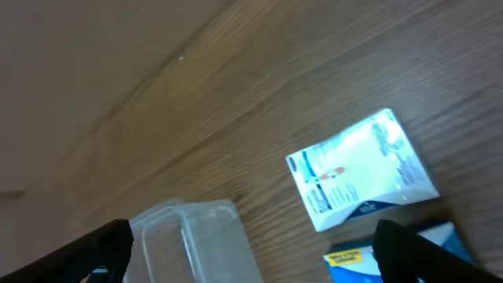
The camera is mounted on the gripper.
how long is the box at column 358, row 172 actually, not in the image
Give it in centimeters. Number only.
11
Would a 4 cm slot accommodate the box at column 358, row 172 widthwise? Write 1 for yes and 0 for no.
0
Tell me the distance between the box at column 358, row 172 and the container at column 167, row 255. Give it in centimeters. Number only.
33
What's the depth of the container at column 167, row 255 in this frame? Give it in centimeters. Number only.
41
